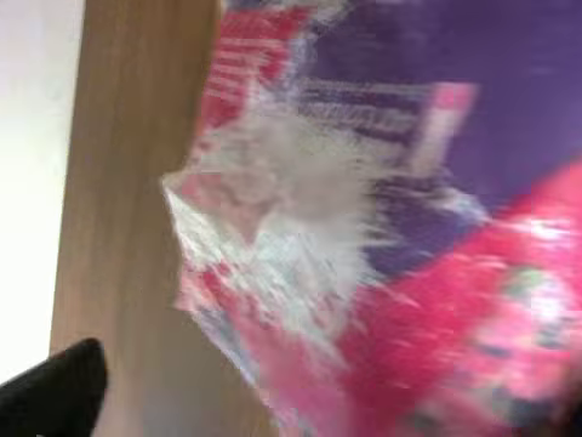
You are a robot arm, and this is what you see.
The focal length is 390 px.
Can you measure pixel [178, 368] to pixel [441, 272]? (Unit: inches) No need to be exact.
9 inches
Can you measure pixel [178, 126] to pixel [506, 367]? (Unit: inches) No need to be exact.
8 inches
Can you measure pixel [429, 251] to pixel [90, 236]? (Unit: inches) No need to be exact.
12 inches
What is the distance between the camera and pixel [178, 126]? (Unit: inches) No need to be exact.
9 inches
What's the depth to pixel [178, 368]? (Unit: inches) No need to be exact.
10 inches
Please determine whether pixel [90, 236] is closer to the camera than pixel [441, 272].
no
